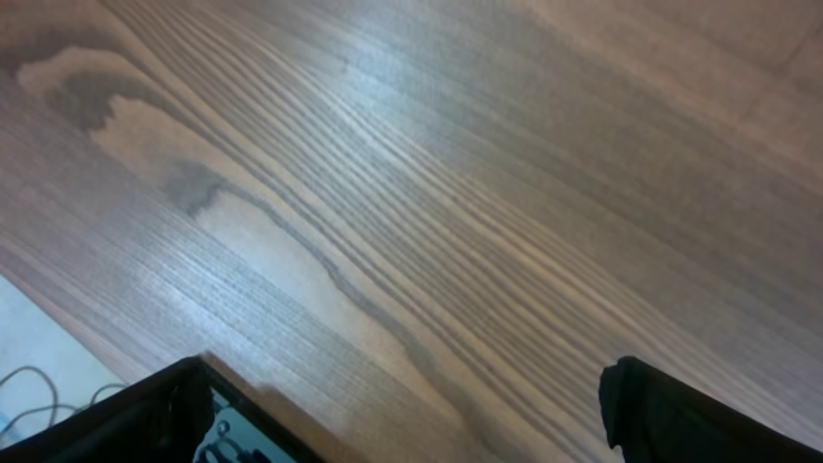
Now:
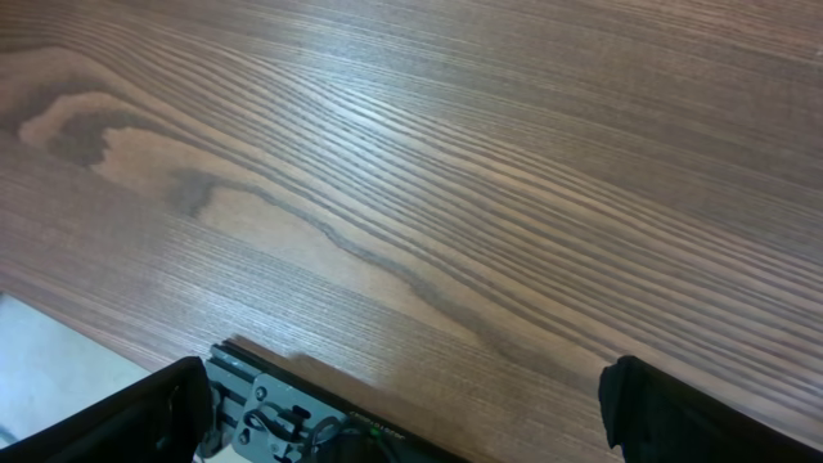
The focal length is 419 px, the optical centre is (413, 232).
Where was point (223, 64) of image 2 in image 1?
[257, 60]
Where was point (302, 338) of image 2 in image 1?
[279, 374]
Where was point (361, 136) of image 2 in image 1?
[389, 178]
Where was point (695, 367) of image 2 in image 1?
out of view
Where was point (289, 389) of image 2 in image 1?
[254, 430]
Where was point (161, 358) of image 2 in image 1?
[123, 356]
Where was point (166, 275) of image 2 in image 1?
[147, 270]
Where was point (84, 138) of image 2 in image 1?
[88, 99]
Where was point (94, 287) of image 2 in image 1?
[66, 263]
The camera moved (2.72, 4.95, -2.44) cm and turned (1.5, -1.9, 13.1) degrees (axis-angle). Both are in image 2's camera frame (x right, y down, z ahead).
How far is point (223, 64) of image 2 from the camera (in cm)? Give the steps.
In image 1: (257, 60)
Lens distortion: small
Corrected for the turn = (257, 60) rotated by (-1.5, 1.9, -13.1) degrees = (241, 112)
Disparity in y = 112 - 64 = 48 px
Pixels from centre = 112 - 232 = -120 px
Depth = (focal length * move down - pixels from centre * move ahead) / disparity = (419 * 4.95 - (-120) * (-2.44)) / 48 = (2074.05 - 292.8) / 48 = 1781.25 / 48 = 37.1 cm
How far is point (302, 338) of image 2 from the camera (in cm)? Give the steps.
In image 1: (279, 374)
Lens distortion: small
Corrected for the turn = (279, 374) rotated by (-1.5, 1.9, -13.1) degrees = (330, 410)
Disparity in y = 410 - 338 = 72 px
Pixels from centre = 410 - 232 = 178 px
Depth = (focal length * move down - pixels from centre * move ahead) / disparity = (419 * 4.95 - 178 * (-2.44)) / 72 = (2074.05 - (-434.32)) / 72 = 2508.37 / 72 = 34.8 cm
